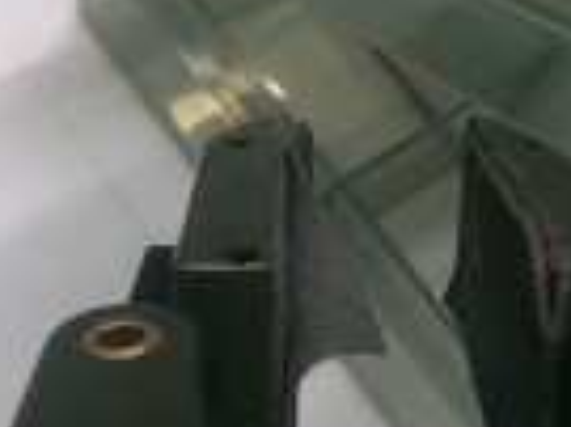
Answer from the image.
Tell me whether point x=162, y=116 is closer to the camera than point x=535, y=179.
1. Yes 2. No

2

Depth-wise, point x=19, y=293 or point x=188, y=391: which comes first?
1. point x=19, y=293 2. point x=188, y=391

2

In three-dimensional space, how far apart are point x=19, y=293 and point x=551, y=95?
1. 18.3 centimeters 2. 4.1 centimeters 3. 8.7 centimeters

3

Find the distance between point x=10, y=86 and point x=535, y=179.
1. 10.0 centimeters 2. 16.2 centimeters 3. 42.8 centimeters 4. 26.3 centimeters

1

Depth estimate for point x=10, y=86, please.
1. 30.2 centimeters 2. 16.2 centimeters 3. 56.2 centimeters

2

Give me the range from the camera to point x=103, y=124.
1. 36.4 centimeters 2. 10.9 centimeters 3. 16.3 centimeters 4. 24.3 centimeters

3

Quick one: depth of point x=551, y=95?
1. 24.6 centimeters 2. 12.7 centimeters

2

